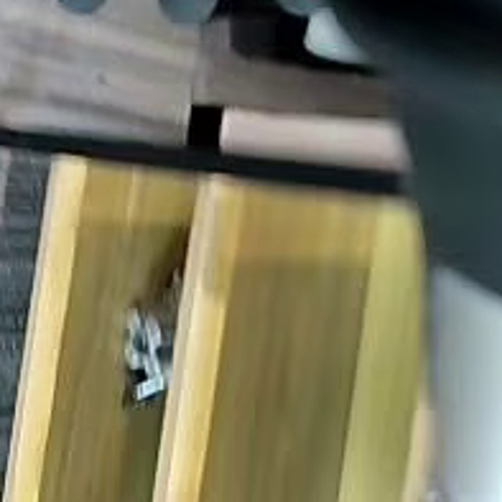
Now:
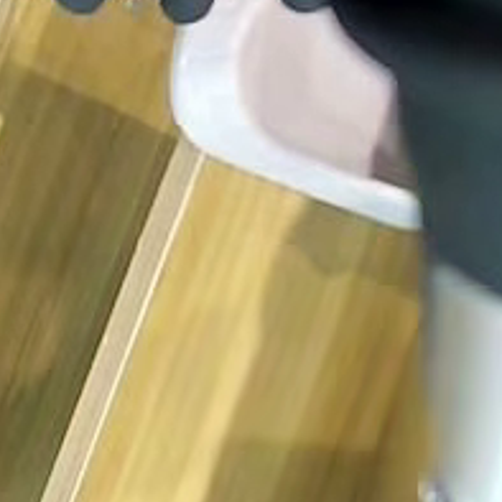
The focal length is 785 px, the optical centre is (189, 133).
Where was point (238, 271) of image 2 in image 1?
hidden
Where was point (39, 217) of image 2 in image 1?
[259, 366]
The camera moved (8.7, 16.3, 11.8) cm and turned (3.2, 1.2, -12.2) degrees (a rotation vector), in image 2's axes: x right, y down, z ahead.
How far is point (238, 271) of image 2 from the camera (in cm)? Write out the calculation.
Match in image 1: hidden, so can't triangulate
Depth by eye ~ 33.5 cm
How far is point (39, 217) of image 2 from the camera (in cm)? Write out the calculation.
Match in image 1: (259, 366)
Lens distortion: small
Without the rotation = (259, 366) rotated by (-3.2, -1.2, 12.2) degrees = (187, 422)
Disparity in y = 422 - 217 = 205 px
Pixels from centre = 422 - 133 = 289 px
Depth = (focal length * move down - pixels from centre * move ahead) / disparity = (785 * 16.3 - 289 * 11.8) / 205 = (12795.5 - 3410.2) / 205 = 9385.3 / 205 = 45.8 cm
